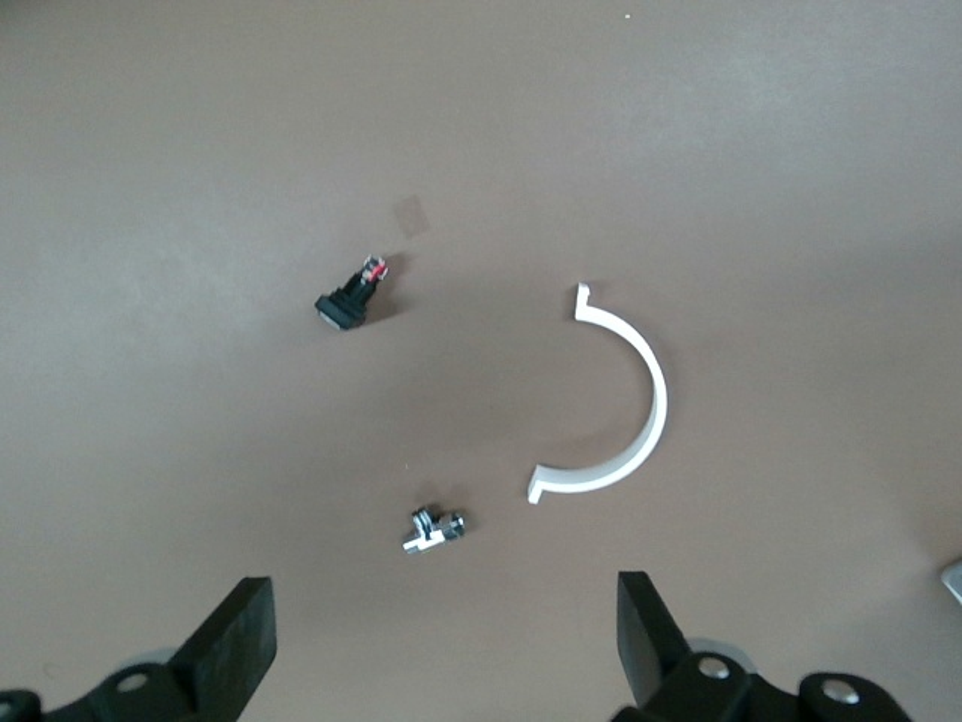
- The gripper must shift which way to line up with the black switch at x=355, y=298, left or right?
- left
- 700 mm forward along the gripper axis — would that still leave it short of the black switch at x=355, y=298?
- no
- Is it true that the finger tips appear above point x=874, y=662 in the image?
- yes
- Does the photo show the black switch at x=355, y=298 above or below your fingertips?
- above
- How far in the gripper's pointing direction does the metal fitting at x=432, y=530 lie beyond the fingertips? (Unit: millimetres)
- 363 mm
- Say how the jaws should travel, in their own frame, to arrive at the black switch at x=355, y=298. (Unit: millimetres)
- left: 94 mm / up: 90 mm / forward: 310 mm
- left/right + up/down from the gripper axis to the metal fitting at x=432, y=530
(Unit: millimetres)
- left: 40 mm / down: 120 mm
